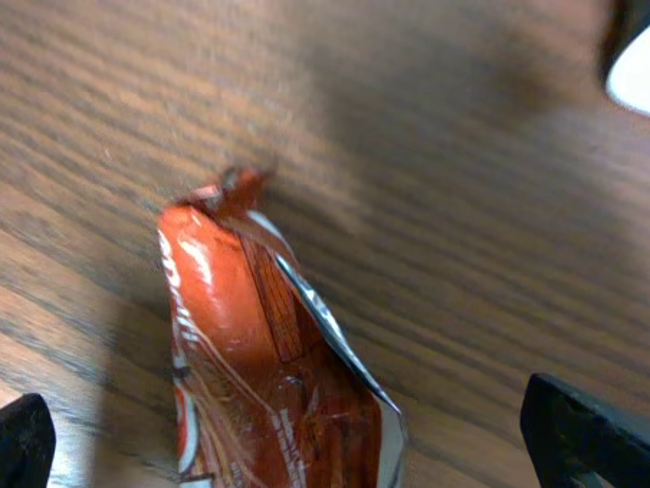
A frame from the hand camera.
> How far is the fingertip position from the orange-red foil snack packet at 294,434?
0.005 m
